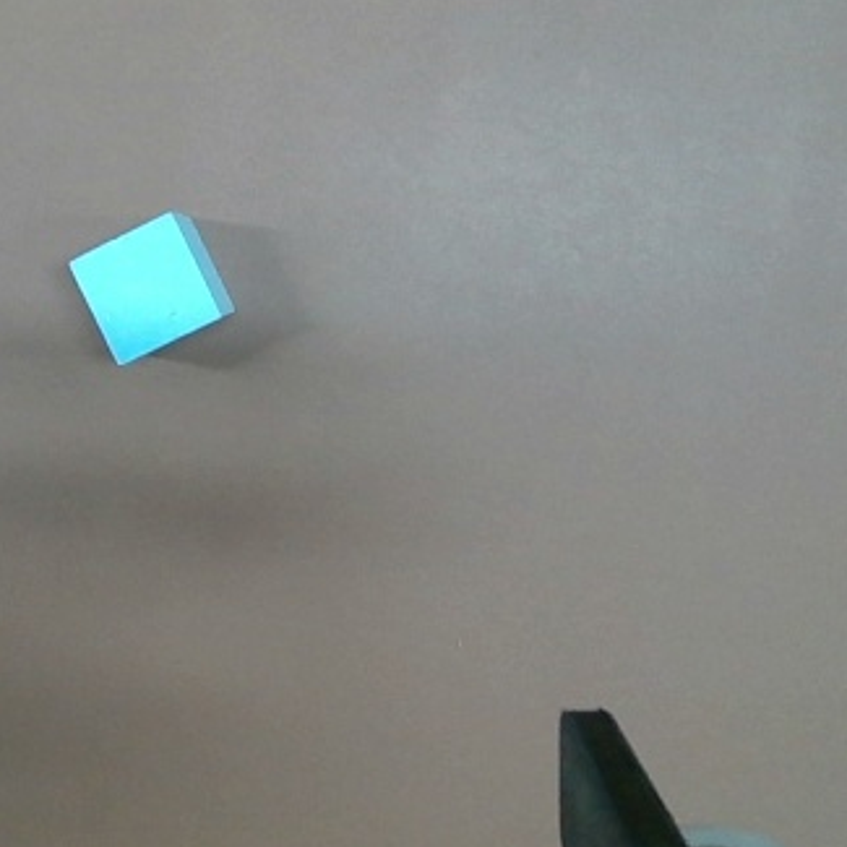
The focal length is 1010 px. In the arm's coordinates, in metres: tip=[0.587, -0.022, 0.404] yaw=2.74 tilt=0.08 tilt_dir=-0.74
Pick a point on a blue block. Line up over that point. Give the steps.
Blue block: pixel (149, 282)
Where the gripper would land: (358, 398)
Offset right in the picture ~ -0.102 m
Offset up in the picture ~ 0.066 m
Picture right, in the arm's axes = (cos(yaw), sin(yaw)) = (cos(2.74), sin(2.74)) = (-0.920, 0.391)
Picture up, in the arm's axes = (-sin(yaw), cos(yaw)) = (-0.391, -0.920)
Move = offset right * picture right + offset up * picture up = -0.102 * (-0.920, 0.391) + 0.066 * (-0.391, -0.920) = (0.068, -0.101) m
Goal = tip + move = (0.587, -0.022) + (0.068, -0.101) = (0.655, -0.123) m
Length of the move = sqrt(0.068**2 + (-0.101)**2) = 0.122 m
Lined up to begin with (within 0.02 m)? 0.122 >= 0.02, so no
